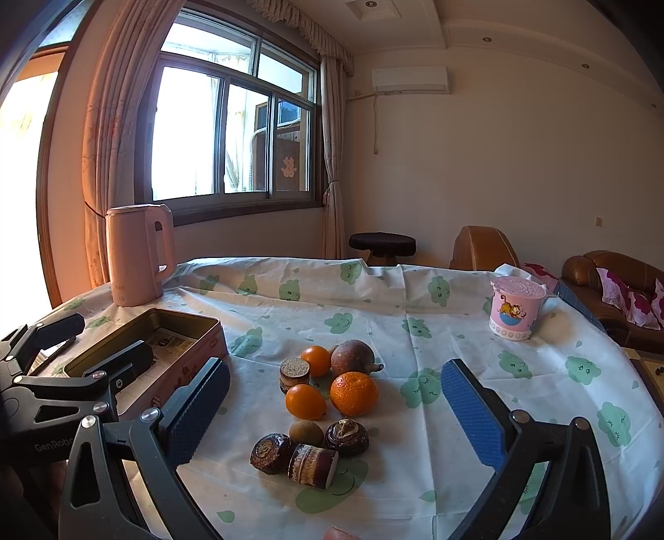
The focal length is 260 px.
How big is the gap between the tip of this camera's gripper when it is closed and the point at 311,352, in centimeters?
16.2

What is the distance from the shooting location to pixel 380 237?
224.2 cm

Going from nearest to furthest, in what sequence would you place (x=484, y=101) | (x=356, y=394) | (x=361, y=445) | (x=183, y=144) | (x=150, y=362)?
(x=150, y=362), (x=361, y=445), (x=356, y=394), (x=183, y=144), (x=484, y=101)

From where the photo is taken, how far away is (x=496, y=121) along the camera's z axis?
170.7 centimetres

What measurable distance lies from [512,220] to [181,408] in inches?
104.78

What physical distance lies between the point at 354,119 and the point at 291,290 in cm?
261.3

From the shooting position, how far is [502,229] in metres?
2.026

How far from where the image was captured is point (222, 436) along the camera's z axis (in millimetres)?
189

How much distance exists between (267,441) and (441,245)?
8.258ft

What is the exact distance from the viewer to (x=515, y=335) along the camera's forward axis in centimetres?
33.7

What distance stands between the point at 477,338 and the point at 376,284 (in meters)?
0.209

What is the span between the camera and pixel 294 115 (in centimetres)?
199.7

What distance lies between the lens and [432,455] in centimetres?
17.3

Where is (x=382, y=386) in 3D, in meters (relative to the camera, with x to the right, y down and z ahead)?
(0.053, 0.112, 0.266)

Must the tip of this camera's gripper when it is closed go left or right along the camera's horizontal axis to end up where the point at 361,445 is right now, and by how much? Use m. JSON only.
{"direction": "right", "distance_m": 0.020}

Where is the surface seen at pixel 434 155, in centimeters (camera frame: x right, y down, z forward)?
(97.5, -127.6, 212.0)

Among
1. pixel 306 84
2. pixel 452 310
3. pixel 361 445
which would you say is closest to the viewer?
pixel 361 445

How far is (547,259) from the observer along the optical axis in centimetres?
186.2

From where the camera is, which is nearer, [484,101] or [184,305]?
[184,305]

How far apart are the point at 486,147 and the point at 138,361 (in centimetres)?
271.0

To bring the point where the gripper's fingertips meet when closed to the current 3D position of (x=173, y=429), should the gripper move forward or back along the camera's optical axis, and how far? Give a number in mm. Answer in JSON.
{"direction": "back", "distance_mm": 70}

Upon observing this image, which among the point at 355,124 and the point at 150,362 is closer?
the point at 150,362

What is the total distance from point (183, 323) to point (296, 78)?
2.710m

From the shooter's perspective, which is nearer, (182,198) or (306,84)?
(182,198)

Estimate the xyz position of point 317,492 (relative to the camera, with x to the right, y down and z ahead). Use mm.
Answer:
(-13, 156, 147)

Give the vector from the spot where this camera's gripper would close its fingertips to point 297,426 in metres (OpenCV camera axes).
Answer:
(-0.032, 0.081, 0.061)

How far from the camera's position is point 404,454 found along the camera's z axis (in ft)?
0.585
